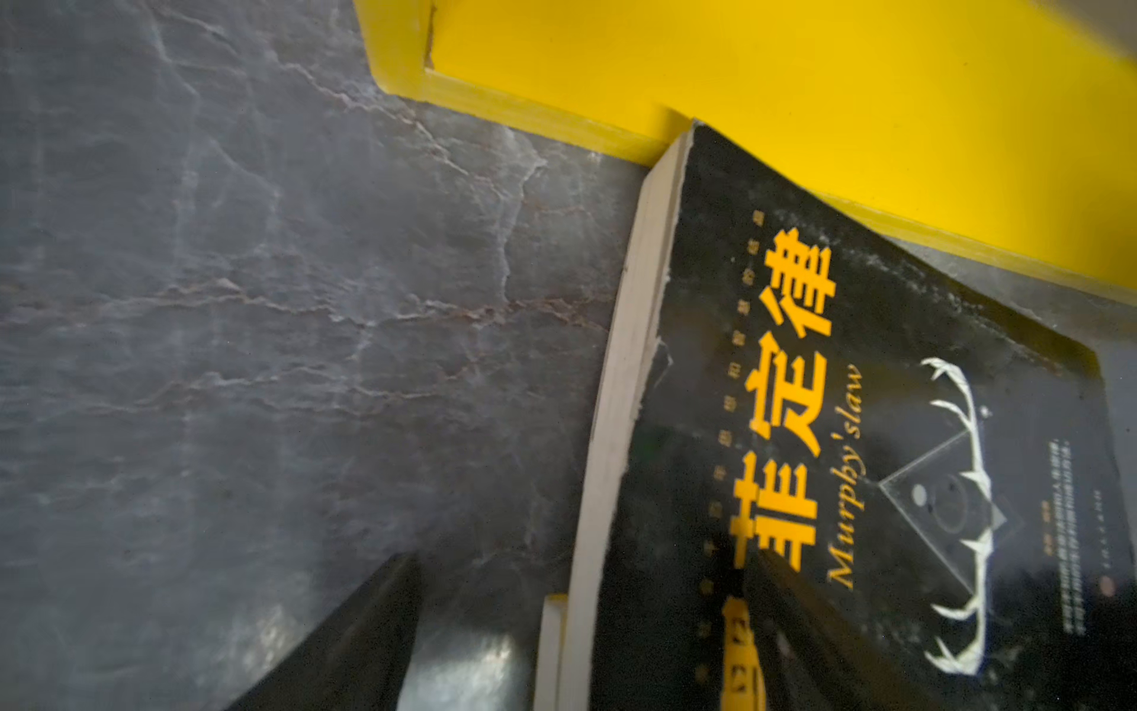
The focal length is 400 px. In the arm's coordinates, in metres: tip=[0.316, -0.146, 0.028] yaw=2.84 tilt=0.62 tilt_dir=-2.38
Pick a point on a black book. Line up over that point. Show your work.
Black book: at (838, 416)
Where the gripper would land: (572, 581)
Gap right in the image ≈ 0.074 m
Gap up in the image ≈ 0.036 m
Image right, in the arm's axes = (cos(yaw), sin(yaw)) = (cos(2.84), sin(2.84)) = (-0.955, 0.297)
Image up, in the arm's axes = (-sin(yaw), cos(yaw)) = (-0.297, -0.955)
Move = gap right × image right + gap up × image up = 0.074 × (-0.955, 0.297) + 0.036 × (-0.297, -0.955) = (-0.081, -0.012) m
New position = tip + move = (0.316, -0.146) + (-0.081, -0.012) = (0.235, -0.158) m
Distance to move = √((-0.081)² + (-0.012)²) = 0.082 m
Lined up before moving (within 0.02 m)? 0.082 ≥ 0.02, so no
